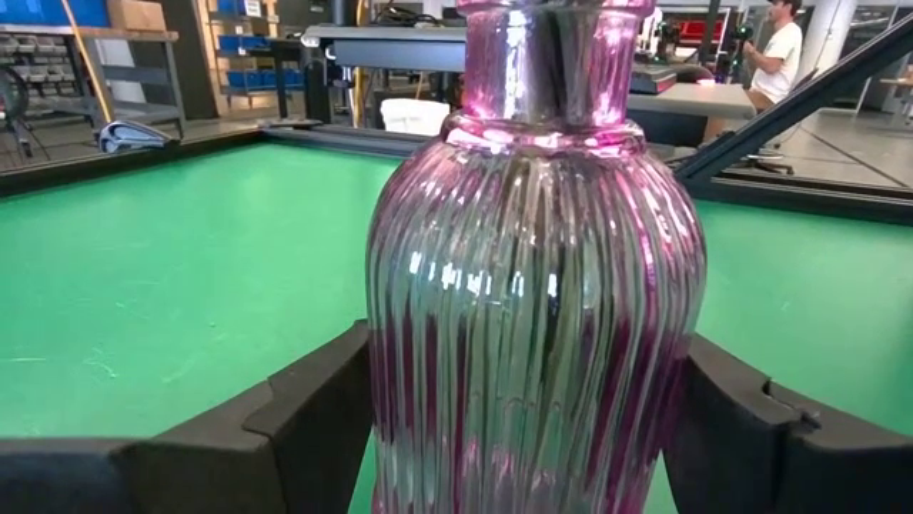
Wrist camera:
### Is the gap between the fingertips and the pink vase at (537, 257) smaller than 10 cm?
Yes.

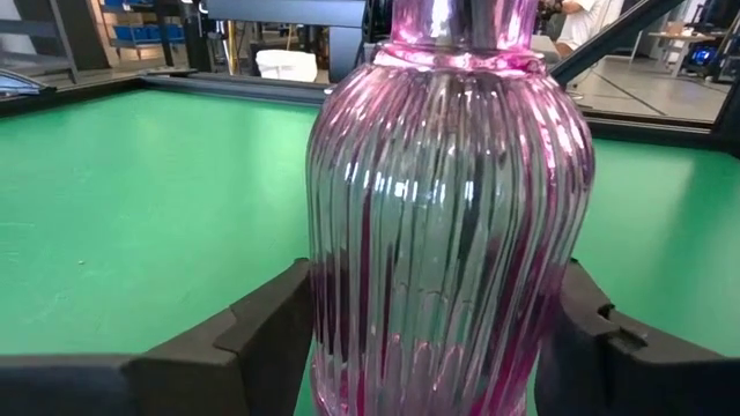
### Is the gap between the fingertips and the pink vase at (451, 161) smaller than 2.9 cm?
No.

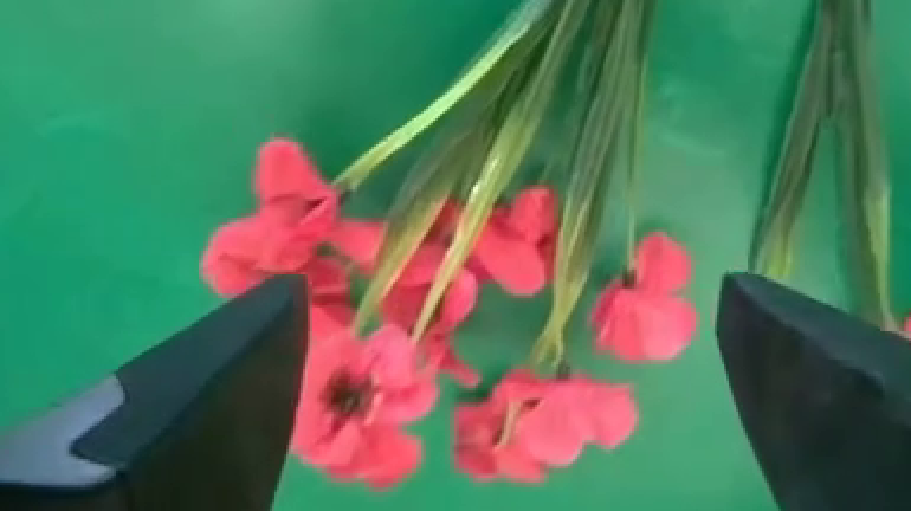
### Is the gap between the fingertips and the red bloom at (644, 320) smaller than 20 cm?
Yes.

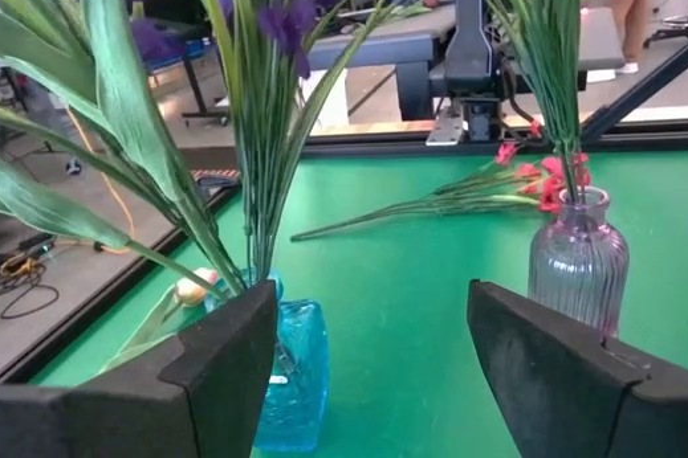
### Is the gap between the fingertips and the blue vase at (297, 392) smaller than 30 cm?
Yes.

